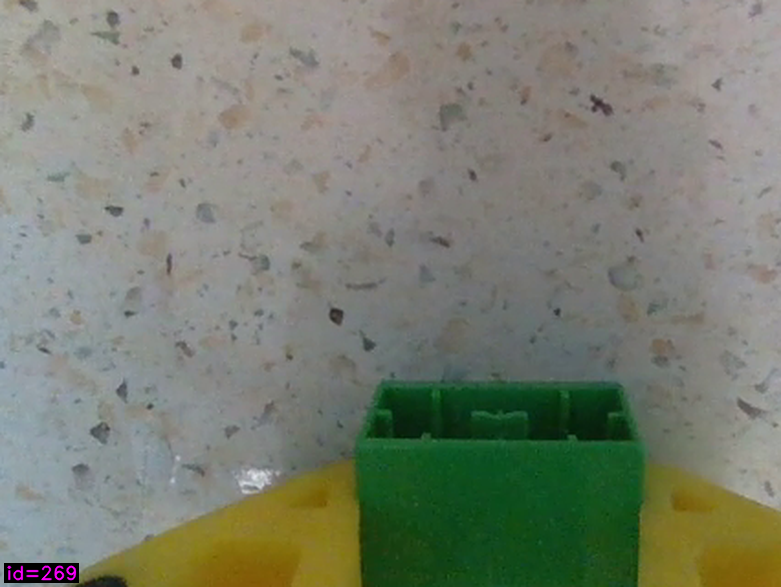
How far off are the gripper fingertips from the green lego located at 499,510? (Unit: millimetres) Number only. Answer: 16
